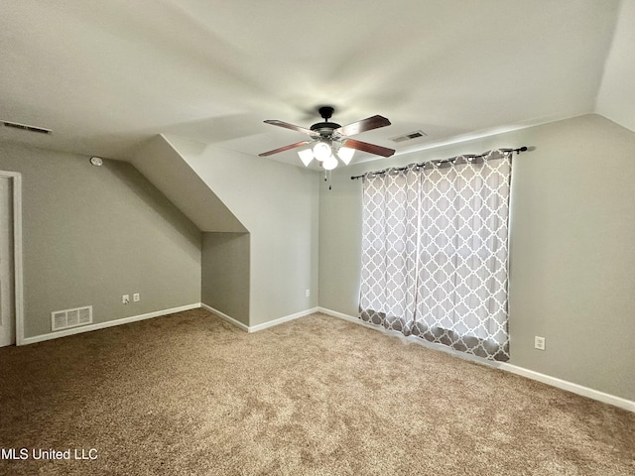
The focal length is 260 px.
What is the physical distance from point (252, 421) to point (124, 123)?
9.08 ft

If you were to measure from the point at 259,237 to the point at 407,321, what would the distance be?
2200 mm

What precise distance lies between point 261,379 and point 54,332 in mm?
2874

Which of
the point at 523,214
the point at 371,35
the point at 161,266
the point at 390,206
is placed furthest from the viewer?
the point at 161,266

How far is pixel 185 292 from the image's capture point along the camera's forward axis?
4.41 meters

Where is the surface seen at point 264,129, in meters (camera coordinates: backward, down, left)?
(-2.61, -1.07, 0.52)

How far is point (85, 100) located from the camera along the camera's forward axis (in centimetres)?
200

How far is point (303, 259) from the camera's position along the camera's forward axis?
13.8 feet

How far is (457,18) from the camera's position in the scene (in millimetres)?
1204

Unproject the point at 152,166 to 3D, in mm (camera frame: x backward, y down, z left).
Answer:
(-3432, -935, 2146)

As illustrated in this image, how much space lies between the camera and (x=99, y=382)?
93.4 inches

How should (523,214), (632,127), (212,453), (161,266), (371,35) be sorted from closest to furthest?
(371,35) → (212,453) → (632,127) → (523,214) → (161,266)

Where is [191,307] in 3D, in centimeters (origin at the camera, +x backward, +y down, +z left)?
(-448, 119, 213)

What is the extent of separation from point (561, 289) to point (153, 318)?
5.00 m

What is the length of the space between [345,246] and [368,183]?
0.99 m

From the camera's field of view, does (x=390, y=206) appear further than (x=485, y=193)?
Yes

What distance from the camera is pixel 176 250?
14.1 feet

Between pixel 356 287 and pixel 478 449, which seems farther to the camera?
pixel 356 287

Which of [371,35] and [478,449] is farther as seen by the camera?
[478,449]

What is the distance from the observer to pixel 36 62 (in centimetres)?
155

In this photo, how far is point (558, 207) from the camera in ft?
7.73

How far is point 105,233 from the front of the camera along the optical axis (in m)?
3.64

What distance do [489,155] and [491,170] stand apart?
15cm
